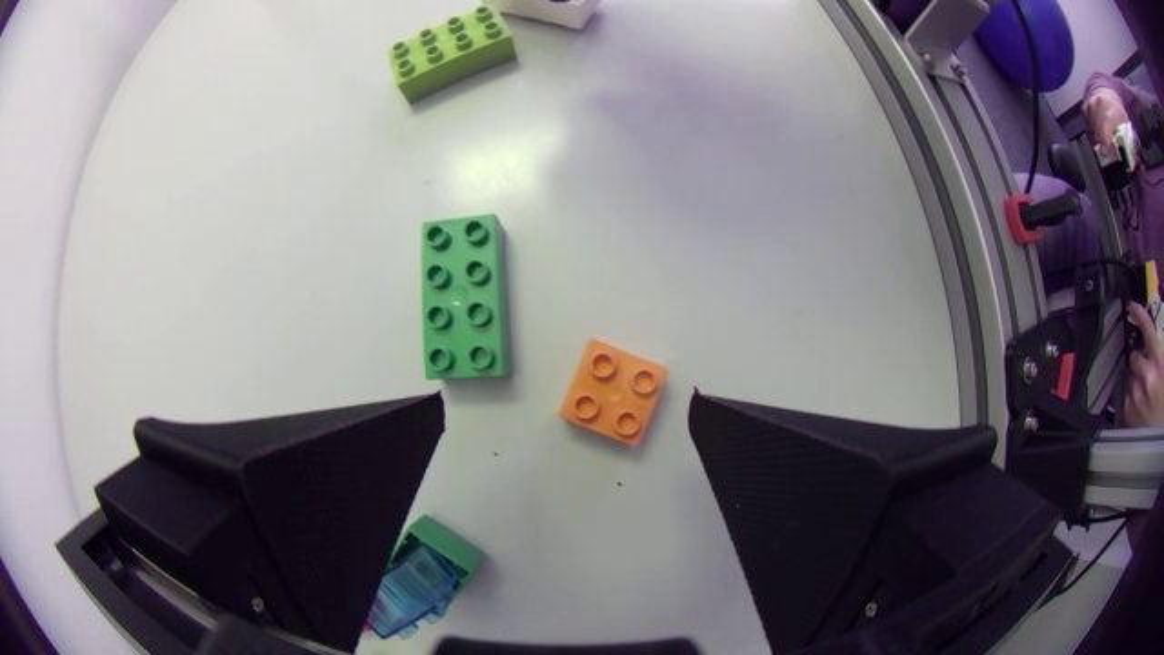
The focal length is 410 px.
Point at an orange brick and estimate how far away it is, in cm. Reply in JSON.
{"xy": [615, 384], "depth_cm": 14.8}
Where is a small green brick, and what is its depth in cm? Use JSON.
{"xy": [459, 48], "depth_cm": 17.4}
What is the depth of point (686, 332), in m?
0.165
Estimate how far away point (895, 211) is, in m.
0.168
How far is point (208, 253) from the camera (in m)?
0.189
